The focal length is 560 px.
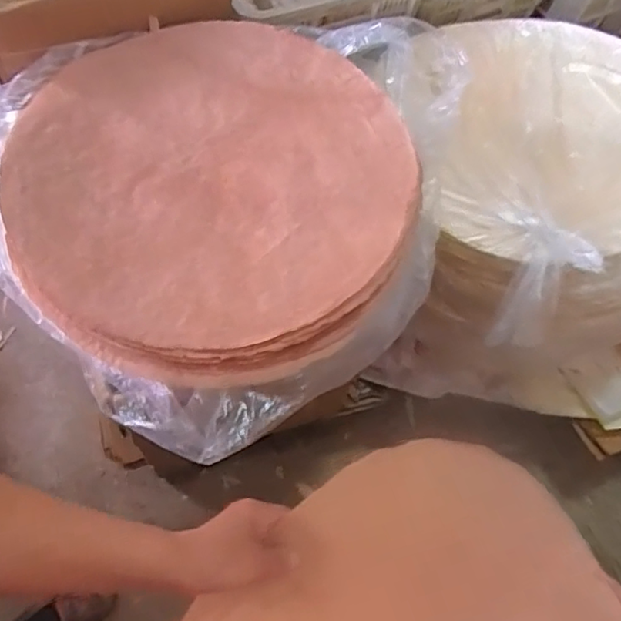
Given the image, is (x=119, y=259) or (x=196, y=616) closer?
(x=196, y=616)

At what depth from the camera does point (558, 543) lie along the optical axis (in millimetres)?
695

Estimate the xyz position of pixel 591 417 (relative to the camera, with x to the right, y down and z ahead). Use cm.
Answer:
(56.0, 20.9, 126.7)

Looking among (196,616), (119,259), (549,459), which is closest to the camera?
(196,616)

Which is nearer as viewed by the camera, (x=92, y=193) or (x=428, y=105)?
(x=92, y=193)

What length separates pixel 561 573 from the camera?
0.685 metres

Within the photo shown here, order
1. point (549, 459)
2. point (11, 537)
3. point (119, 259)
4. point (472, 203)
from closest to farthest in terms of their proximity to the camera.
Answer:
point (11, 537), point (119, 259), point (472, 203), point (549, 459)

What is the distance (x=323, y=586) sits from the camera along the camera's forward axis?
0.563 metres

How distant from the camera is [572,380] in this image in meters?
1.275

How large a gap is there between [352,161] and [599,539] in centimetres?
114.8

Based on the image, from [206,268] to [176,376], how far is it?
13.0cm

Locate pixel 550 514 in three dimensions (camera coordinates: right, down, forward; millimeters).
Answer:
(262, 222, 702)

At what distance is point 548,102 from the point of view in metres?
1.016

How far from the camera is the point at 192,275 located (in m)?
0.645

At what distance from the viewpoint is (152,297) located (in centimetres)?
62.9

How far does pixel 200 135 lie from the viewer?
743 mm

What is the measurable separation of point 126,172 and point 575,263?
0.657 m

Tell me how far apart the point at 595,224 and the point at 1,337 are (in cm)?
128.1

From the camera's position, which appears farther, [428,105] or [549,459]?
[549,459]

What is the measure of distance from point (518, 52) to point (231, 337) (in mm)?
816

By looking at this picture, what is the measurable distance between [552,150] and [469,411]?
57.5 centimetres

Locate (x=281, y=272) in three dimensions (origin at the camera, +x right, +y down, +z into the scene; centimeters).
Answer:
(-3.6, -4.7, 65.6)

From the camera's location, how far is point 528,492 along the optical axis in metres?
0.688
